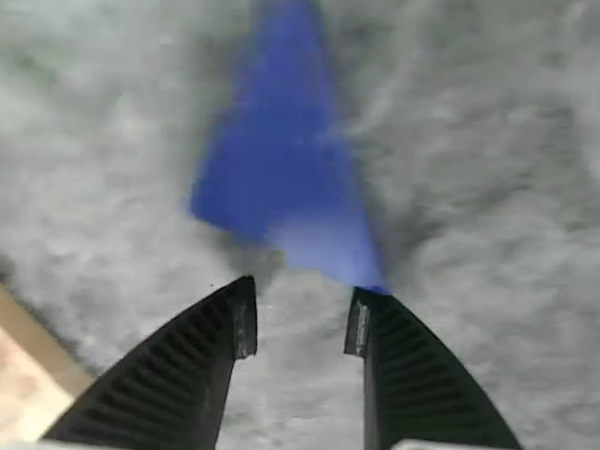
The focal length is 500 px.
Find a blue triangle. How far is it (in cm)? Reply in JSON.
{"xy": [276, 185], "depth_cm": 10.9}
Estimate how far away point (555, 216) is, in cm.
11.1
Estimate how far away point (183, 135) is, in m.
0.103
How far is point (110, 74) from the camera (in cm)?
9.7
